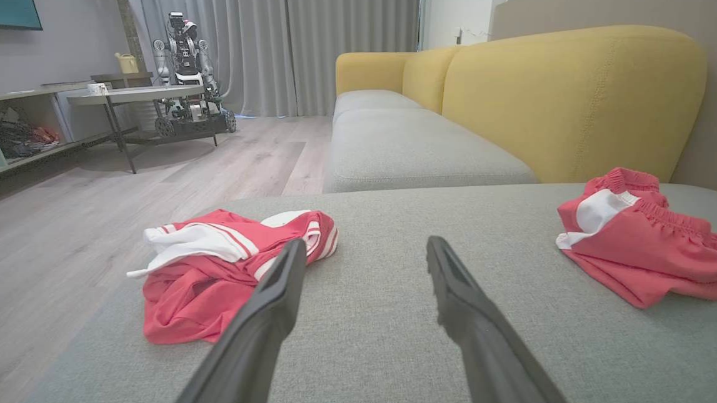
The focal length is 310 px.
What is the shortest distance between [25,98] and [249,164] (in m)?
1.433

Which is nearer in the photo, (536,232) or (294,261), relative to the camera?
(294,261)

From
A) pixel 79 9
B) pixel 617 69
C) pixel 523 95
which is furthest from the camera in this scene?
pixel 79 9

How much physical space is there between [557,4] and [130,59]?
3.088 m

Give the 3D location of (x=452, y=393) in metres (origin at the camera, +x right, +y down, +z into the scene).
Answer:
(0.071, 0.148, 0.231)

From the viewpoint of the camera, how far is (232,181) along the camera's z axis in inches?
67.43

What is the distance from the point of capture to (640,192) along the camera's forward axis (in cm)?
33.8

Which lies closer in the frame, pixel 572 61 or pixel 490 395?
pixel 490 395

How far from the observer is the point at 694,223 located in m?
0.298

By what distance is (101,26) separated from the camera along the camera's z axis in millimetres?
2580

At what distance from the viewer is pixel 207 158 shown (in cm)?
213.8

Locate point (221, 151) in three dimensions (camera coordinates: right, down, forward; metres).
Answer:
(-1.044, -0.380, 2.320)

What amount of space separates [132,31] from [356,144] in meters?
3.097

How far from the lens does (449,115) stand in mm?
1570

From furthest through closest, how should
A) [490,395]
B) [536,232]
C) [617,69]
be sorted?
1. [617,69]
2. [536,232]
3. [490,395]

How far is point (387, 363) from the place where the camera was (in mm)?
252

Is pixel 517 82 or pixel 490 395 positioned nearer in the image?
pixel 490 395

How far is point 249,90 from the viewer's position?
3.680 meters

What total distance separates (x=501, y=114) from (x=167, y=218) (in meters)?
1.418

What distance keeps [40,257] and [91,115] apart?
145.1cm

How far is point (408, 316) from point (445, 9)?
2.844 m

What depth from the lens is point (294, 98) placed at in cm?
372.9

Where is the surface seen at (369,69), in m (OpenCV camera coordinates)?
(0.097, -1.213, 2.773)
